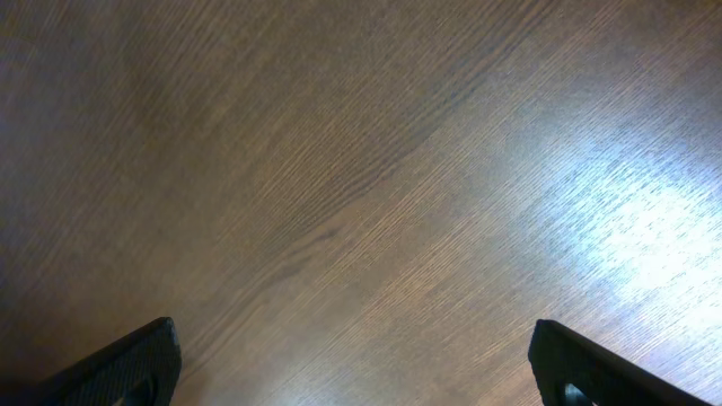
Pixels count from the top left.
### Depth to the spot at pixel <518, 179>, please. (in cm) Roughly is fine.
~30 cm

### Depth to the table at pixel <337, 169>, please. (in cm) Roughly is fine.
~30 cm

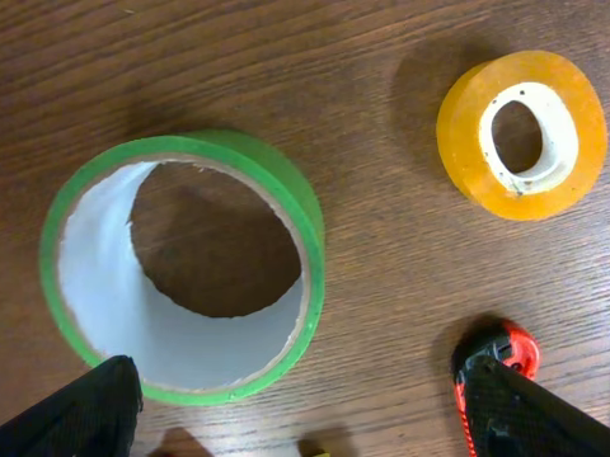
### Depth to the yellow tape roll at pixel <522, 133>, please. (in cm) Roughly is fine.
~16 cm

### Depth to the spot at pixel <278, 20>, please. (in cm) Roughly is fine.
~15 cm

